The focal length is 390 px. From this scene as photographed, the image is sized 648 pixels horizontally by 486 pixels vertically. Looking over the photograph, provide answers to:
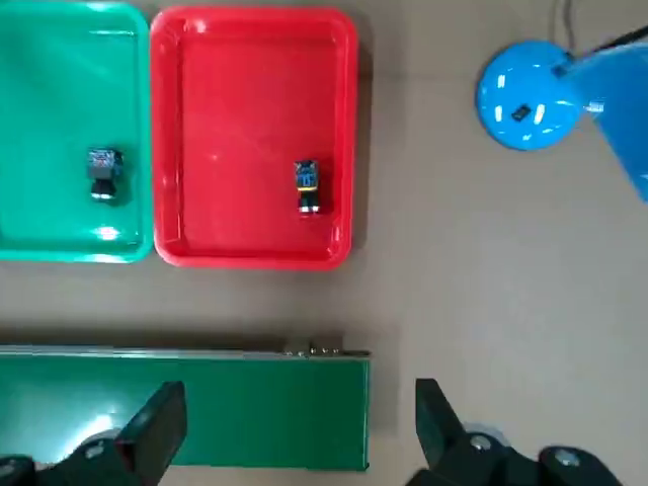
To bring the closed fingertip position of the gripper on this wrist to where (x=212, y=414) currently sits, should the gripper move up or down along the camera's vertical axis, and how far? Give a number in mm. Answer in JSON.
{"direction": "down", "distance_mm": 166}

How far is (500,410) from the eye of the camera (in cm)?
57.2

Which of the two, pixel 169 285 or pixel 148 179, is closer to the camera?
pixel 148 179

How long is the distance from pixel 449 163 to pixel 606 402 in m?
0.421

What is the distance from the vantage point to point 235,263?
523 mm

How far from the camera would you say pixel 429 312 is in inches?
21.96

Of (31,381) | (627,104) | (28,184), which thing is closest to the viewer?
(627,104)

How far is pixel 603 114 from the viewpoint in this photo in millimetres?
237

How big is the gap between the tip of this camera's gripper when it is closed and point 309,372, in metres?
0.360

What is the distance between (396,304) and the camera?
55.7cm

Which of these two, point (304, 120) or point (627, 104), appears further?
point (304, 120)

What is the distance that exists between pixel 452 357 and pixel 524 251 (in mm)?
183

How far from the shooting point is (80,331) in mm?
569

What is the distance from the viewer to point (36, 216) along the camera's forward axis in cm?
55.1

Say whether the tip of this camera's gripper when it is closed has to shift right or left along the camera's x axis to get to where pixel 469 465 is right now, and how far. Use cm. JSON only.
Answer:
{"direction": "right", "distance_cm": 4.1}

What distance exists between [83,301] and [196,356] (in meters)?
0.206

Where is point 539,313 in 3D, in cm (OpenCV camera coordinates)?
(30.5, 9.8, 55.6)

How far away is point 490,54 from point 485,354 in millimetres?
416

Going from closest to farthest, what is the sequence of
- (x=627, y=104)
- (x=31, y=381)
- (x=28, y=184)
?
(x=627, y=104), (x=31, y=381), (x=28, y=184)

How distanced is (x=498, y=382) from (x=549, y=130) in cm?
35.9

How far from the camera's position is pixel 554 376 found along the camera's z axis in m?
0.565

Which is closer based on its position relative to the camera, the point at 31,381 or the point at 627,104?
the point at 627,104

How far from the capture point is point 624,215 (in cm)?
53.8

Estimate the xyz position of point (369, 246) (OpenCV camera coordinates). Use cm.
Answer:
(6.1, 0.2, 54.9)

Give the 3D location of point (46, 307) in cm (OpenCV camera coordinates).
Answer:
(-40.7, 9.1, 56.6)

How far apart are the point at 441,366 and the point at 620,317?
262 mm

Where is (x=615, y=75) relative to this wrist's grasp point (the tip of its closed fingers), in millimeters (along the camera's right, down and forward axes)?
(188, -159, 85)
